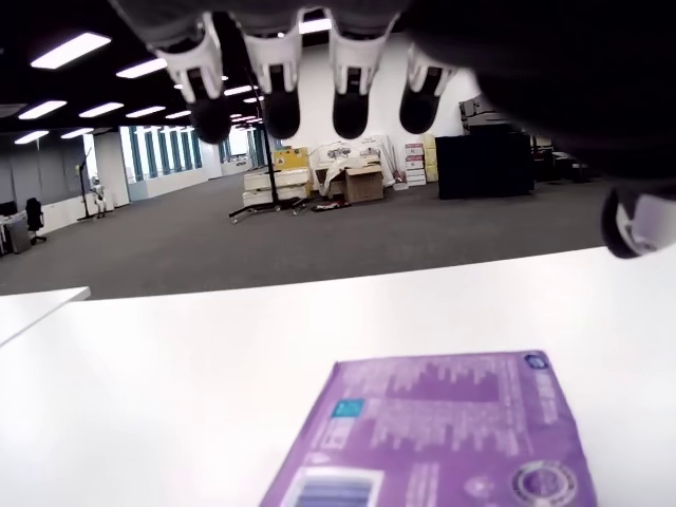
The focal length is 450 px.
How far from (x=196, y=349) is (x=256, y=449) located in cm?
16.5

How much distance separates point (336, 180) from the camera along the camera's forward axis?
4.659 meters

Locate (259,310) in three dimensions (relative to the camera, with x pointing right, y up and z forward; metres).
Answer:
(-0.079, -0.059, 0.452)

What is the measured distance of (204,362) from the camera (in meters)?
0.346

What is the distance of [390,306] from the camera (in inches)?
16.31

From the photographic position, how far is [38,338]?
1.395 ft

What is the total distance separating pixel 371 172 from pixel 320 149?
835mm

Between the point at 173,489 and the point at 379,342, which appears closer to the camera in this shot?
the point at 173,489

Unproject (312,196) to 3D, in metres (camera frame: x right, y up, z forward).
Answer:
(-0.256, 0.607, 4.746)

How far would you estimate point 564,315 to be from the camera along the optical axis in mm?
331

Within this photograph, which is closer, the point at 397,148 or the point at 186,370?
the point at 186,370

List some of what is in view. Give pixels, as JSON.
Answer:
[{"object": "pack", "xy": [450, 439]}]

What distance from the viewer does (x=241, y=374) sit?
323 millimetres

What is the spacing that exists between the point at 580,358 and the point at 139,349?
14.90 inches

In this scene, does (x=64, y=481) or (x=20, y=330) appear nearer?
(x=64, y=481)

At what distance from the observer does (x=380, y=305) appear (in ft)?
1.382

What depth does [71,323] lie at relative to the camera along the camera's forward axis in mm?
469

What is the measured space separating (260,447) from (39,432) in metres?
0.179
